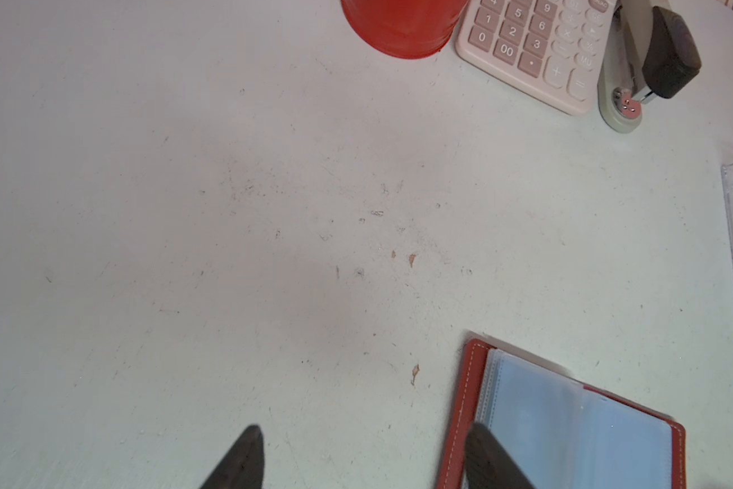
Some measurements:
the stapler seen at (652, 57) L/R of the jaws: Right.
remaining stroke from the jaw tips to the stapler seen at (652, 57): 244 millimeters.
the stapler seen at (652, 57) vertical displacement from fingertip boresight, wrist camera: Up by 71 millimeters.
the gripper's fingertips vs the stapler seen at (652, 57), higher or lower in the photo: Lower.
